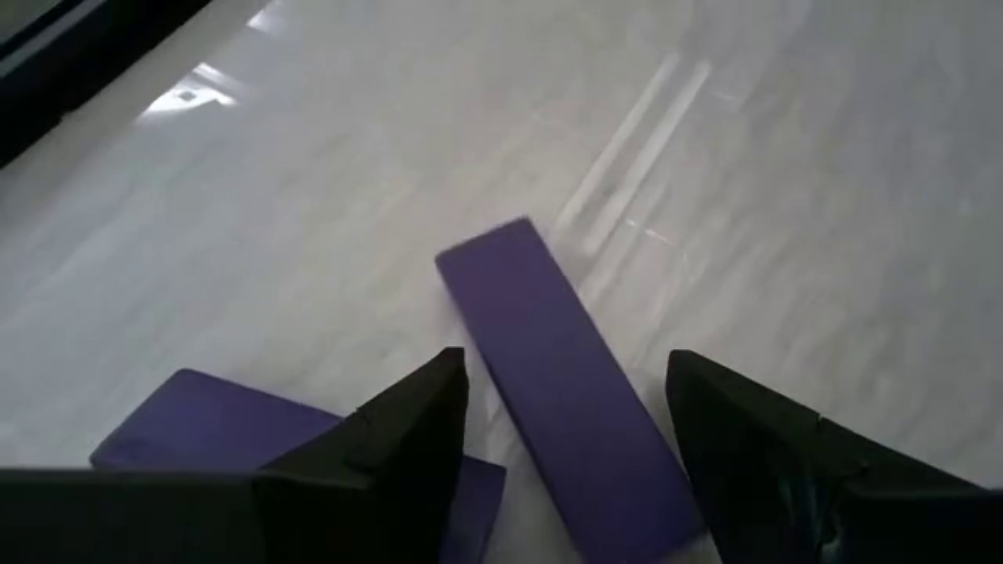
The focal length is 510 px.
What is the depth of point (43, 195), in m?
0.14
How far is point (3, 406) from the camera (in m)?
0.12
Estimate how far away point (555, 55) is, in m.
0.15
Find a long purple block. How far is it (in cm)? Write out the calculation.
Position in the image: (611, 470)
Edges: (516, 422), (621, 370)
Apparent size = √((621 - 516)² + (422 - 370)²) = 117 px
True size ≈ 2.3 cm
Distance from the camera = focal length · true size / apparent size = 510 · 2.3 / 117 = 10.0 cm
